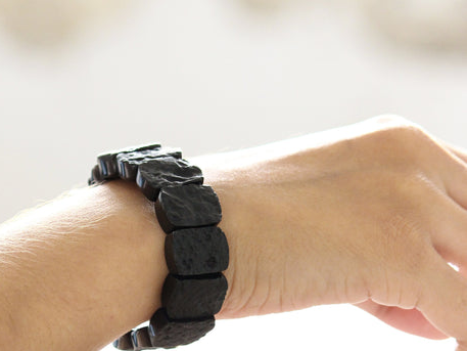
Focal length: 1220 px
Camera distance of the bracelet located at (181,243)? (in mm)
413 millimeters.

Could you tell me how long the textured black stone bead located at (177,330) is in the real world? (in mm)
It's about 22 millimeters long.

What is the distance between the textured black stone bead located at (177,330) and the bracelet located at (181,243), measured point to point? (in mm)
I get 31 millimeters.

